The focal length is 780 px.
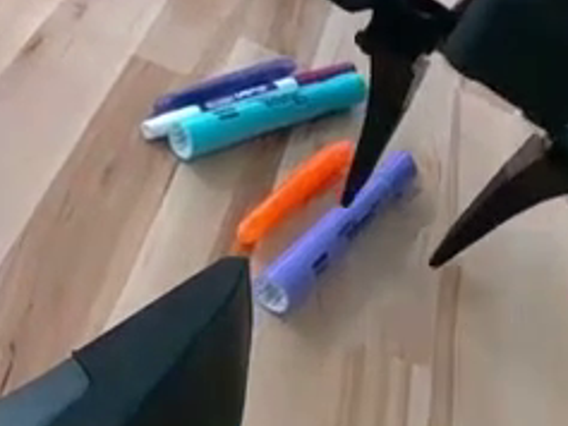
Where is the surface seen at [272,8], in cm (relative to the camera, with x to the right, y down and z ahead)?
(-0.6, -12.3, 46.5)

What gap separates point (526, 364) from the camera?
355 mm

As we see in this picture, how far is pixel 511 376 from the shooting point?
13.64 inches

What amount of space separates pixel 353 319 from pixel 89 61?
178 mm

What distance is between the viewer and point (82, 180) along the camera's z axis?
336mm

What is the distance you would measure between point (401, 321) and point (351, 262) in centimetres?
3.6

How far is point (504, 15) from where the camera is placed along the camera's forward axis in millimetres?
240

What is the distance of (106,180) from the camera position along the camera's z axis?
13.40 inches

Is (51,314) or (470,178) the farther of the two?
(470,178)

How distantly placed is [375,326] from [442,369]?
0.113 feet

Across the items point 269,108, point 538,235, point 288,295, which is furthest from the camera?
point 538,235

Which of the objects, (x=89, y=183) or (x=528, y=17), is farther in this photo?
(x=89, y=183)

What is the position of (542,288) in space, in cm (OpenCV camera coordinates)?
(13.3, 3.9, 39.0)

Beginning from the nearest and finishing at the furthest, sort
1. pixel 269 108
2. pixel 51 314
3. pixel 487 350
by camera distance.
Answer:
1. pixel 51 314
2. pixel 487 350
3. pixel 269 108

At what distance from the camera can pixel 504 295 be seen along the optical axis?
0.379 m

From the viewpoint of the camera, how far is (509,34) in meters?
0.241

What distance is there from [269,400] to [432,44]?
0.152 metres

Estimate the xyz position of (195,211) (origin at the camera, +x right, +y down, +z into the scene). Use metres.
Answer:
(-0.038, -0.001, 0.346)

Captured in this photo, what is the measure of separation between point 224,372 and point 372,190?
287 millimetres

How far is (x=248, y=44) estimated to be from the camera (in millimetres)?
435

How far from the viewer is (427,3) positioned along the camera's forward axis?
0.300 metres

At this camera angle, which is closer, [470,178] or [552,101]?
[552,101]

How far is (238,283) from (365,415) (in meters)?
0.228
